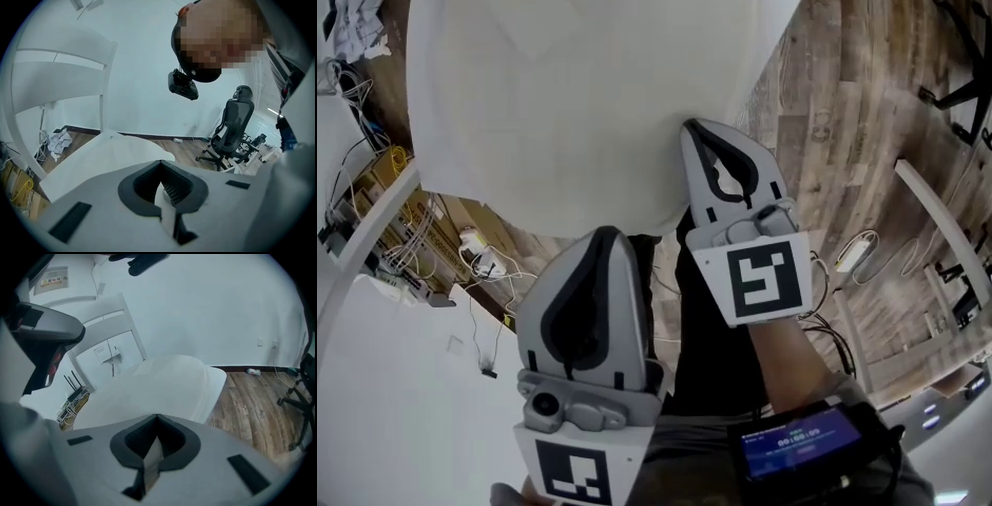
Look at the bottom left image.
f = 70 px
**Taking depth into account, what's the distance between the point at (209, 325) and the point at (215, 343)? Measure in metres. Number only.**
0.180

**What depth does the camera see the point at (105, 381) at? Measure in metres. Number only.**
0.870

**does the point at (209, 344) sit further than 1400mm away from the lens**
No

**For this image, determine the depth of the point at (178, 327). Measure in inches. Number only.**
24.3

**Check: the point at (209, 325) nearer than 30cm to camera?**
No

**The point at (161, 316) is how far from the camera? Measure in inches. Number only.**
23.6

